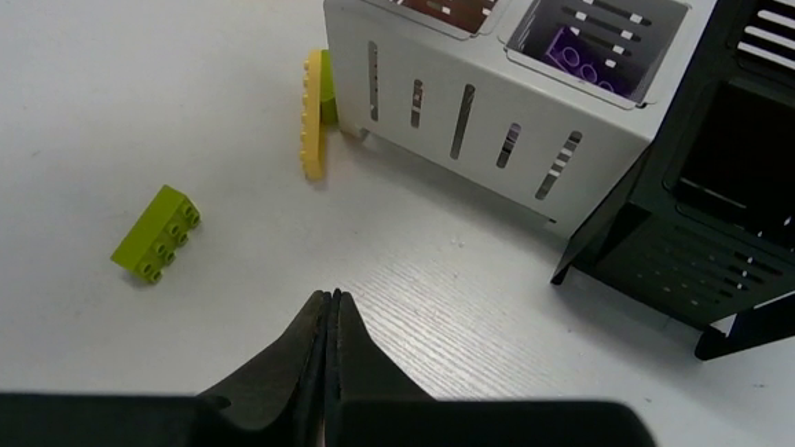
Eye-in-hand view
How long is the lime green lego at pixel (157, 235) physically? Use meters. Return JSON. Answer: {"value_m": 0.062}
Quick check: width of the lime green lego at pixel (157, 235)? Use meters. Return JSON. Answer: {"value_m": 0.032}
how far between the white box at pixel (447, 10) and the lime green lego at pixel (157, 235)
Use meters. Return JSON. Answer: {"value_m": 0.256}
